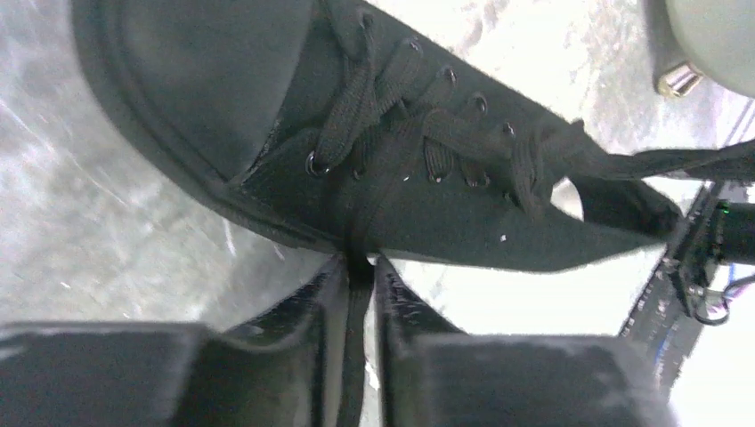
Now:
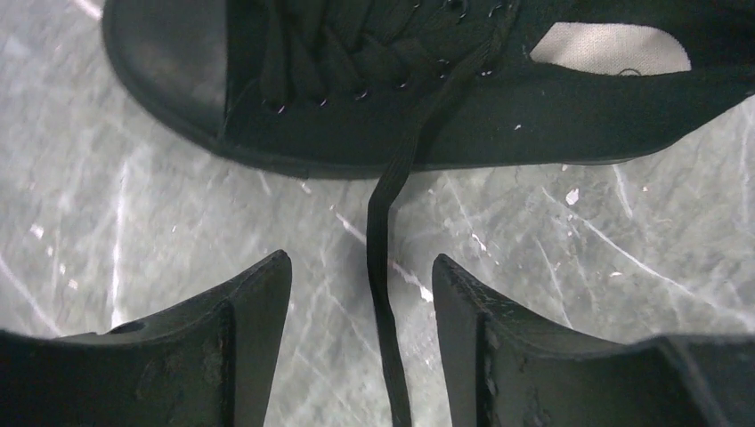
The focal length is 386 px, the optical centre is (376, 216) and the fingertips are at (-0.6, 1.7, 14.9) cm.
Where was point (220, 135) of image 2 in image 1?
[237, 181]
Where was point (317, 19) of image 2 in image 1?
[399, 93]
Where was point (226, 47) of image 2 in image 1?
[288, 84]
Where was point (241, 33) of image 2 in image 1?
[308, 75]
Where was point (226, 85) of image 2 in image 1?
[271, 125]
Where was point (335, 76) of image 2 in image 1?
[390, 151]
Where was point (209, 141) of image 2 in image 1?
[209, 182]
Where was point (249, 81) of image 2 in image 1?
[305, 129]
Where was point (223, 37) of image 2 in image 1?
[289, 74]
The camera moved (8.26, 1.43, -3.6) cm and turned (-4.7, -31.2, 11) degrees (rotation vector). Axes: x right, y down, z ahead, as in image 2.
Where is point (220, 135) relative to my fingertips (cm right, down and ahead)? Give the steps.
Match in image 1: (237, 181)
Lens distortion: small
Corrected for the turn = (237, 181) rotated by (4.7, 31.2, -11) degrees = (445, 157)
Parallax in x = 445 - 220 = 225 px
Pixels from centre = 445 - 376 = 69 px
Depth = (focal length · move right - pixels from centre · move ahead) / parallax = (386 · 8.26 - 69 · (-3.6)) / 225 = (3188.36 - (-248.4)) / 225 = 3436.76 / 225 = 15.3 cm
Right of the camera = (x - centre x) · depth / focal length = (220 - 376) · 15.3 / 386 = -6.2 cm
Down from the camera = (y - centre y) · depth / focal length = (135 - 216) · 15.3 / 386 = -3.2 cm
Offset = (right, down, depth) - fingertips = (-6.2, -3.2, 15.3) - (-0.6, 1.7, 14.9) = (-5.6, -4.9, 0.4) cm
Would closing now pinch that exact spot? no
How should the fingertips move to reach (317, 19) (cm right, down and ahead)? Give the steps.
Match in image 1: (399, 93)
Lens distortion: small
Corrected for the turn = (399, 93) rotated by (4.7, 31.2, -11) degrees = (609, 3)
Parallax in x = 609 - 317 = 292 px
Pixels from centre = 609 - 376 = 233 px
Depth = (focal length · move right - pixels from centre · move ahead) / parallax = (386 · 8.26 - 233 · (-3.6)) / 292 = (3188.36 - (-838.8)) / 292 = 4027.16 / 292 = 13.8 cm
Right of the camera = (x - centre x) · depth / focal length = (317 - 376) · 13.8 / 386 = -2.1 cm
Down from the camera = (y - centre y) · depth / focal length = (19 - 216) · 13.8 / 386 = -7.0 cm
Offset = (right, down, depth) - fingertips = (-2.1, -7.0, 13.8) - (-0.6, 1.7, 14.9) = (-1.5, -8.7, -1.1) cm
Would closing now pinch that exact spot? no
